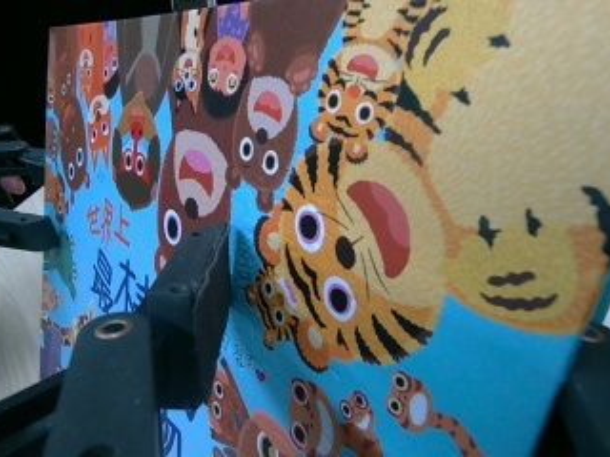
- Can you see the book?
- Yes
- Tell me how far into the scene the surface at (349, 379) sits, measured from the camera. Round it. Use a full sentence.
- The surface at (349, 379) lies at roughly 0.08 meters from the camera.
